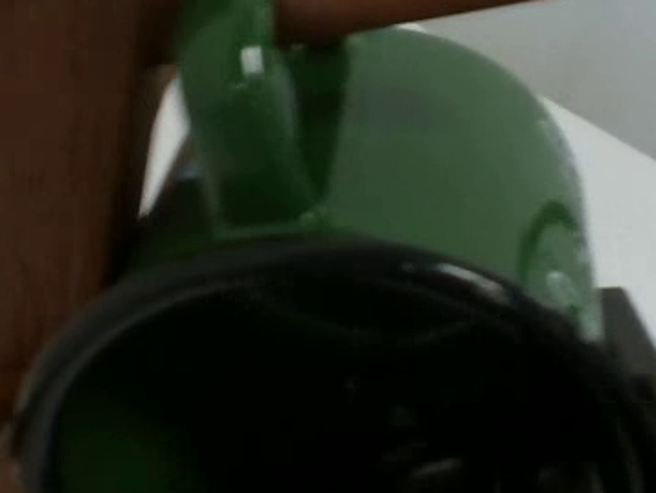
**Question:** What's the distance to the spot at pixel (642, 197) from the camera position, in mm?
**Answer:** 571 mm.

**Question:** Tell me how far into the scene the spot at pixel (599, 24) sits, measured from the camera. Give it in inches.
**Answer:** 40.7 in.

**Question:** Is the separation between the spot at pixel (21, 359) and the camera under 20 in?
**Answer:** Yes.

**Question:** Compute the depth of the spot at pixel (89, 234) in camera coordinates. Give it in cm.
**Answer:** 16.4 cm.

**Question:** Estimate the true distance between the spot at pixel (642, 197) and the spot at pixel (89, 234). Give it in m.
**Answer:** 0.453 m.

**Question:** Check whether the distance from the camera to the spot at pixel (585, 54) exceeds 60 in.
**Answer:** No.

